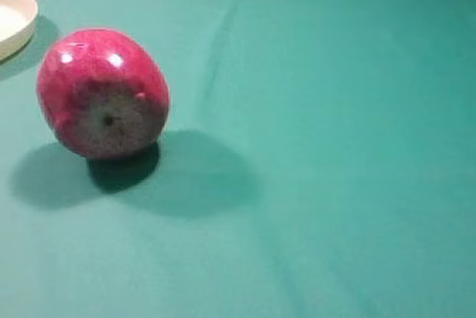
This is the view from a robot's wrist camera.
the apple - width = 7.4 cm
